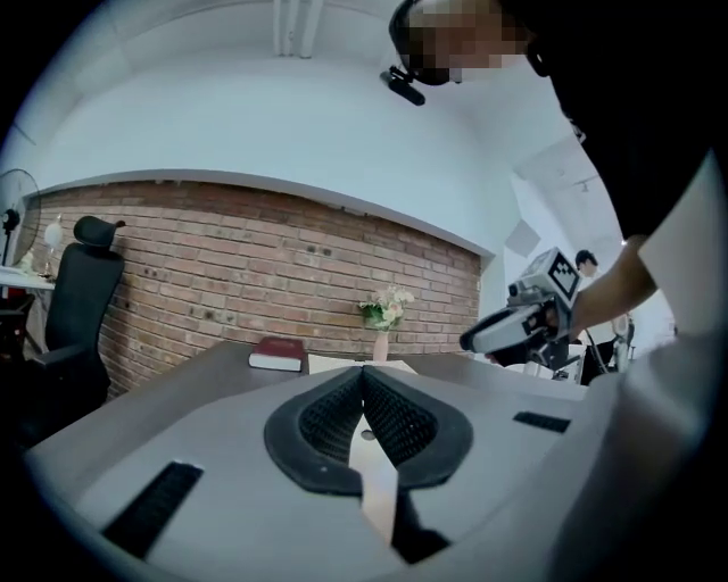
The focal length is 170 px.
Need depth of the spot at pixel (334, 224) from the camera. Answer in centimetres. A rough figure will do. 79 cm.
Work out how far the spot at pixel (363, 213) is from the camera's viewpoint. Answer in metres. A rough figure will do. 0.83 m.
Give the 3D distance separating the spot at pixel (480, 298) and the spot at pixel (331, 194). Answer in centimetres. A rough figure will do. 116 cm.
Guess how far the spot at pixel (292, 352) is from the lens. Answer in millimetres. 511 mm.
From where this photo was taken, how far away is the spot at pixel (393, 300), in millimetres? 614 mm.
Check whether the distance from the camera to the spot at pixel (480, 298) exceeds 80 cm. Yes.
